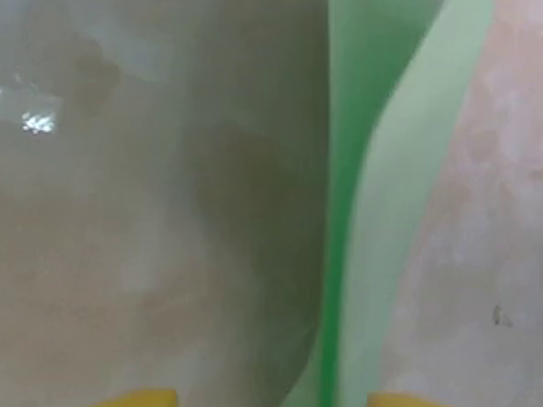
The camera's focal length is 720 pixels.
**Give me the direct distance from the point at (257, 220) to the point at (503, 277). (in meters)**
0.095

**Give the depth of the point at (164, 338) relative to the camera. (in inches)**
6.0

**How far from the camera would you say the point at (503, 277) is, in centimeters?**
21.8

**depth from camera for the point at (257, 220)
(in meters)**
0.160

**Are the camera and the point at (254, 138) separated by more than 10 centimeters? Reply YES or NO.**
YES

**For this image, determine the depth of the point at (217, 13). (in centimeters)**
14.3

